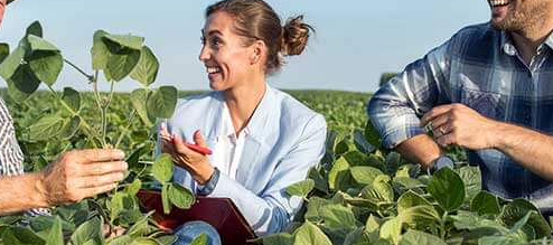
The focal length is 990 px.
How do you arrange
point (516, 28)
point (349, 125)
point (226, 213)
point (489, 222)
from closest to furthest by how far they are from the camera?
point (489, 222)
point (226, 213)
point (516, 28)
point (349, 125)

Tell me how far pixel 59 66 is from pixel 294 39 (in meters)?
2.44

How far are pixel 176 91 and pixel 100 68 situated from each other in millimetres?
225

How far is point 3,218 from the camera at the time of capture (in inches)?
111

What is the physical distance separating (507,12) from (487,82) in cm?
32

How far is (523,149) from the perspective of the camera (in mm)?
3227

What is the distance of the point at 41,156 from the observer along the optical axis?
5401mm

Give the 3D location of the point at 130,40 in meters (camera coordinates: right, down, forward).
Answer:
(-0.34, -0.19, 2.27)

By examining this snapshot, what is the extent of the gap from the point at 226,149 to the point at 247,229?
3.21ft

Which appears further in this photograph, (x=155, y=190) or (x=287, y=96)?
(x=287, y=96)

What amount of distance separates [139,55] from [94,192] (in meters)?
0.49

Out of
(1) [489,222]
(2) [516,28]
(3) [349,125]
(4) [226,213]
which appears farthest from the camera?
(3) [349,125]

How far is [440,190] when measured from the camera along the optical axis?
255 cm

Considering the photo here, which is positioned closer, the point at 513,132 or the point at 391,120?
the point at 513,132

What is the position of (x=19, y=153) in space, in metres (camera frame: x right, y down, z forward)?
(-1.00, 0.12, 3.83)

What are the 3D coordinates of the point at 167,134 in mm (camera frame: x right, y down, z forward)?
(-384, 43, 3472)

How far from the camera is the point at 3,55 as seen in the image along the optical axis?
7.73ft

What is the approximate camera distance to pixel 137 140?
6179mm

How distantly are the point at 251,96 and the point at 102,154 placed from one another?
170 centimetres

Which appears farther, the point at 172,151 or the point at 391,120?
the point at 391,120

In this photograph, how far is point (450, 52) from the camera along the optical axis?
13.1ft

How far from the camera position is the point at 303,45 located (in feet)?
15.4

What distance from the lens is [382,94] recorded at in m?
4.05
